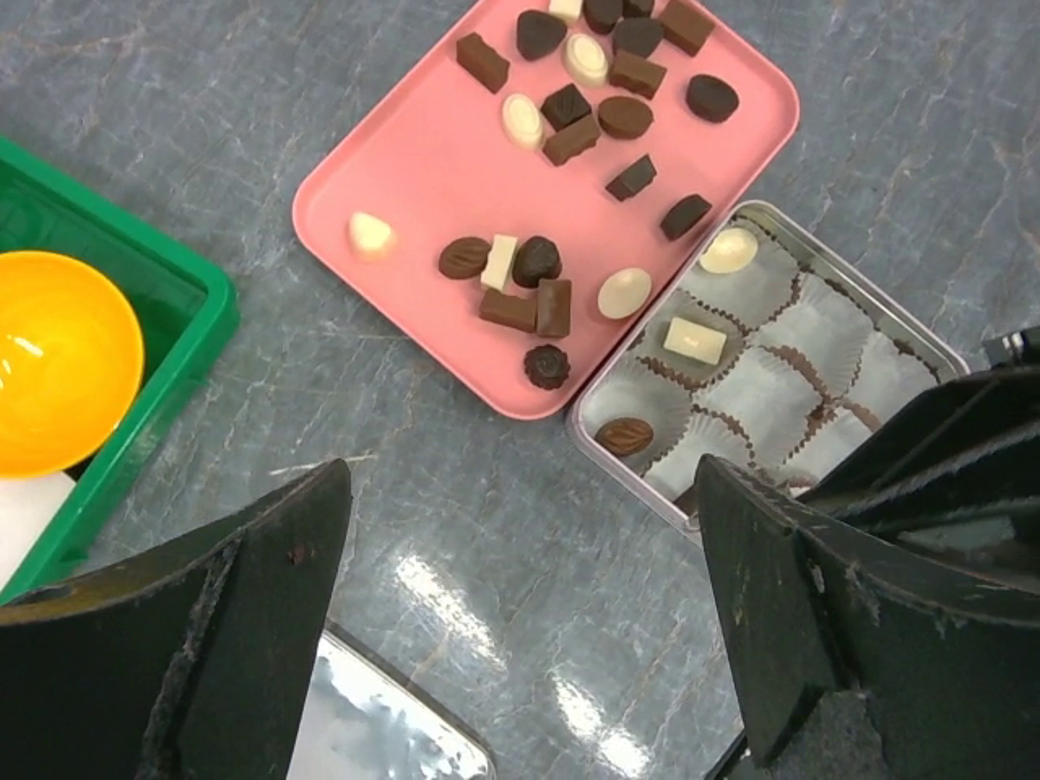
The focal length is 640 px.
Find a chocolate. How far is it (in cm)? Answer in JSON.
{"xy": [475, 56], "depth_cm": 41.6}
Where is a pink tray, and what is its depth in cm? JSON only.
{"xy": [428, 163], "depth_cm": 42.3}
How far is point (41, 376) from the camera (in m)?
0.366
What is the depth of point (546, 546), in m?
0.405
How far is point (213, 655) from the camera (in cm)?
8.5
